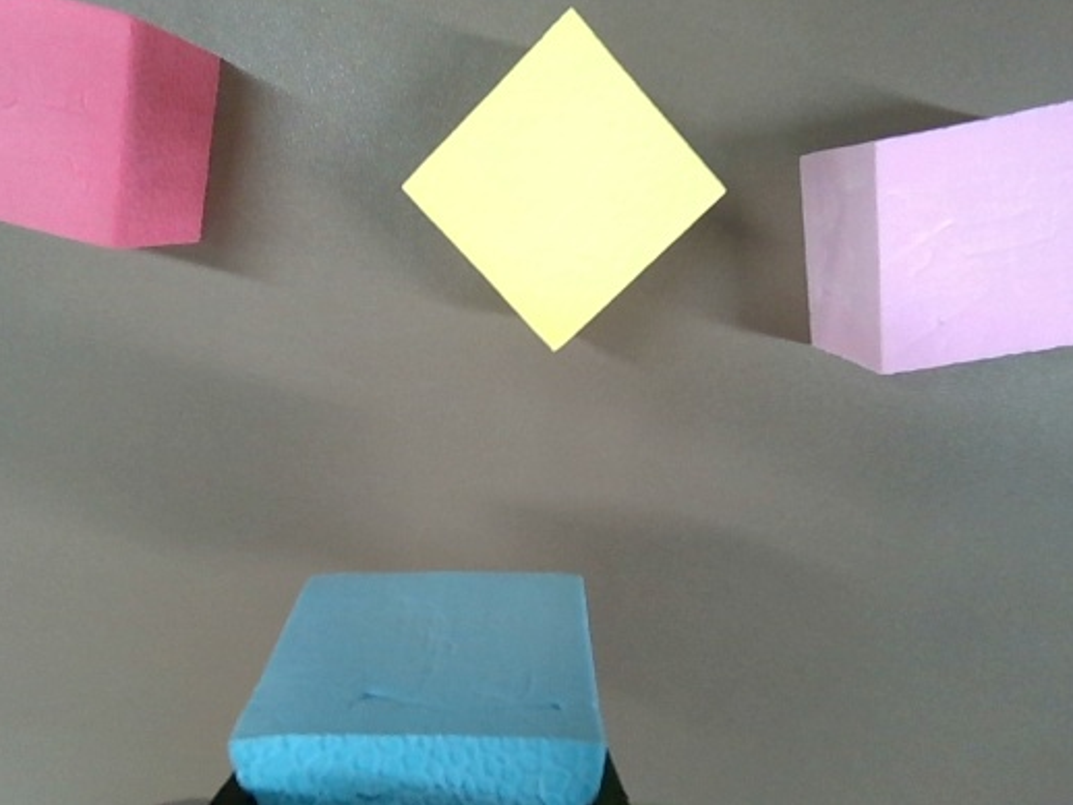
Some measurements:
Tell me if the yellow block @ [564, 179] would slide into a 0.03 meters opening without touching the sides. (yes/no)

No

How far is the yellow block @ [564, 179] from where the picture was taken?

Roughly 0.207 meters

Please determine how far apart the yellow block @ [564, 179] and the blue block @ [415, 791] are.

Roughly 0.155 meters

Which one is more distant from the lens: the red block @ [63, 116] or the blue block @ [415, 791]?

The red block

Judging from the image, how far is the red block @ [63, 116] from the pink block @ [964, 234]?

Roughly 0.242 meters

